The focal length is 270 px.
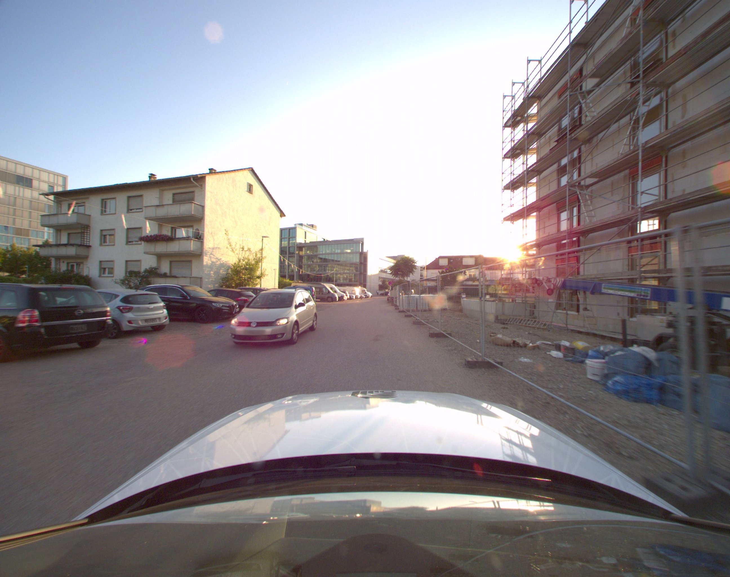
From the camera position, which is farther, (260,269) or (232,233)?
(260,269)

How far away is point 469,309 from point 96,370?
20.0 metres

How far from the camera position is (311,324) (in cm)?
983

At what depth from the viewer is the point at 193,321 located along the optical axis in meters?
12.1

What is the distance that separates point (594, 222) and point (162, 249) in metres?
26.8

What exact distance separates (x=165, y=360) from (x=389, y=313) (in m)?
13.4

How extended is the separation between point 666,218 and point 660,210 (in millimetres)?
706

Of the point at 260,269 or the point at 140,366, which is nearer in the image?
the point at 140,366

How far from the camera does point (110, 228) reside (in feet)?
78.9

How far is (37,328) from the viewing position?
5750 millimetres

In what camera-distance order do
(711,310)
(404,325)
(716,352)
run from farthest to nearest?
(404,325) > (711,310) > (716,352)

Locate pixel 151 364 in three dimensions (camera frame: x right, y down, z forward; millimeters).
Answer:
(-4529, 1577, 5646)

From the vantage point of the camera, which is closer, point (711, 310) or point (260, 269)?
point (711, 310)

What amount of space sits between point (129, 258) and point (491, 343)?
28.8m

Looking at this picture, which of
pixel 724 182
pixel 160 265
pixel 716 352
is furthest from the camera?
pixel 160 265

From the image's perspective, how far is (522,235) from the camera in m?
15.1

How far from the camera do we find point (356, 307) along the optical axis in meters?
25.5

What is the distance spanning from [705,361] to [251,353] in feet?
29.7

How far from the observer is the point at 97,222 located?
24.5m

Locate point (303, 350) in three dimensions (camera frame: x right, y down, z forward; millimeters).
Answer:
(-1673, 1581, 6877)

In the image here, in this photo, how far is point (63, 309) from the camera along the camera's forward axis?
610 cm

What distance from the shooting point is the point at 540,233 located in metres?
15.5

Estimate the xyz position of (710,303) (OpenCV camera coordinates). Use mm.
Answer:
(6402, 300, 5132)
